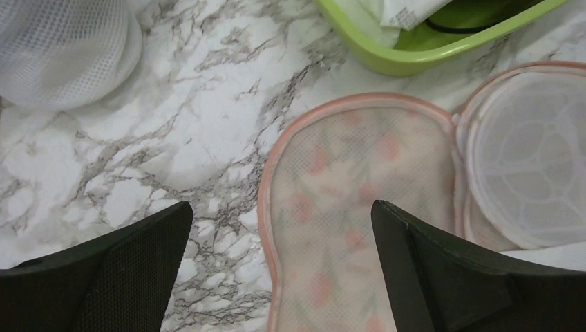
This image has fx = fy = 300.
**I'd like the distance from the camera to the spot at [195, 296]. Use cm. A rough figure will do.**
Somewhere near 29 cm.

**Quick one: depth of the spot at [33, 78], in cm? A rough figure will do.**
Its depth is about 26 cm.

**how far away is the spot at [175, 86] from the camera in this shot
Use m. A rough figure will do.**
Roughly 0.32 m from the viewpoint.

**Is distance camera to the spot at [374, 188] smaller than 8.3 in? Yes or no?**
no

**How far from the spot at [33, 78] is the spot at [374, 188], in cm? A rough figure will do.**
About 32 cm.

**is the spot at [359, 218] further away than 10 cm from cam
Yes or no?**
yes

